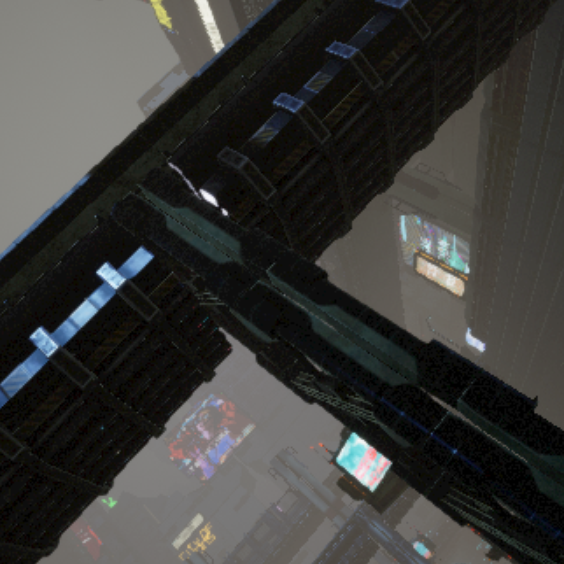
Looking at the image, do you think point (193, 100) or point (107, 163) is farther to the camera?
point (193, 100)

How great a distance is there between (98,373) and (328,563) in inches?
1151

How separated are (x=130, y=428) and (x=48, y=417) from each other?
153cm

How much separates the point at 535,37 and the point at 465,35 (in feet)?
29.5

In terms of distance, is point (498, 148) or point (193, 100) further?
point (498, 148)

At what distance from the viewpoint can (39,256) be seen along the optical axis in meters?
8.49

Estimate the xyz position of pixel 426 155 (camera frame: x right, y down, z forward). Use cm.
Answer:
(1087, -949, 4366)

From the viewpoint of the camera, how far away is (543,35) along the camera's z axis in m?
17.2

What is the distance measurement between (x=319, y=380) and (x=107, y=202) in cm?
440

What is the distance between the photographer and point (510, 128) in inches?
837

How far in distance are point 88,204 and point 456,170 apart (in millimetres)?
38035

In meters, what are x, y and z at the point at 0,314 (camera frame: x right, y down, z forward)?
(-4.21, 0.50, 8.24)

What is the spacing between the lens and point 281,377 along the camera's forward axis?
381 inches

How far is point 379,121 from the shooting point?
33.5 ft

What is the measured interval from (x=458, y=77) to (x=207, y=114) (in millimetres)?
5178

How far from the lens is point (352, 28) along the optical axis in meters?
10.1

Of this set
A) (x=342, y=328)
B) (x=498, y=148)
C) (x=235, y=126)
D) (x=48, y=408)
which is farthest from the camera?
(x=498, y=148)

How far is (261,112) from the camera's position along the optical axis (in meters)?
9.48

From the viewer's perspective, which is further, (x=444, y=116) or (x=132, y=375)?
(x=444, y=116)

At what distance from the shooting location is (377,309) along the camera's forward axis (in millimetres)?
49716

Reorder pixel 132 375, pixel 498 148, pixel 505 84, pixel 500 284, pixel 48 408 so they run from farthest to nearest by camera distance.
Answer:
pixel 500 284
pixel 498 148
pixel 505 84
pixel 132 375
pixel 48 408

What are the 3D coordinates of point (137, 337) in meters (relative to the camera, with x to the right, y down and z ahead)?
(-2.18, 0.84, 8.29)

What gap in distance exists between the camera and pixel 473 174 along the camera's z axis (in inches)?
1633
